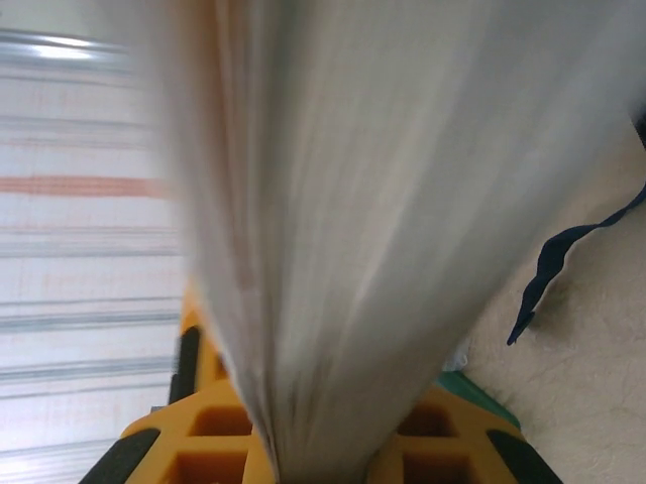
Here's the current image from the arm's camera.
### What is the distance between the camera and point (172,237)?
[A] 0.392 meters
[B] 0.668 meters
B

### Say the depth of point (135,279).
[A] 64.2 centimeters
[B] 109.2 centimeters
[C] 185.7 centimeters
A

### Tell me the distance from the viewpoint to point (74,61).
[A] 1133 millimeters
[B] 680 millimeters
B

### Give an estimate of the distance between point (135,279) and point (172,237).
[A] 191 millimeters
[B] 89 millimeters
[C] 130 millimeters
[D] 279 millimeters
B

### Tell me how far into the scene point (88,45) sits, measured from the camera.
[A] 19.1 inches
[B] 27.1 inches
B

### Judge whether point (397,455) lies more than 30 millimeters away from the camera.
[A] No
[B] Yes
B

